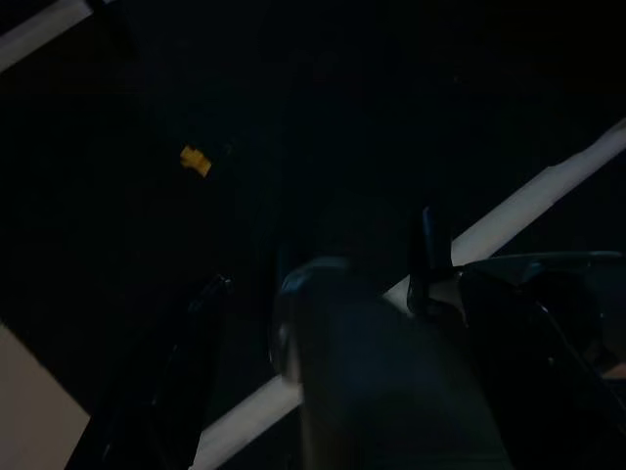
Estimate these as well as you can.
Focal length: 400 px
Of the spot at pixel (581, 364) and the spot at pixel (186, 166), the more distant from the viewpoint is the spot at pixel (186, 166).
The spot at pixel (216, 447) sits 61.4 centimeters from the camera.
The Euclidean distance from the spot at pixel (214, 448) to the spot at pixel (216, 447) measures 0.3 centimeters.
The spot at pixel (520, 202) lies at roughly 68.3 centimeters from the camera.
The spot at pixel (185, 50) lies at roughly 61.1 centimeters from the camera.
In this image, the depth of the spot at pixel (539, 215) is roughly 69.2 centimeters.
The range from the camera to the spot at pixel (214, 448) is 61.4 centimeters.
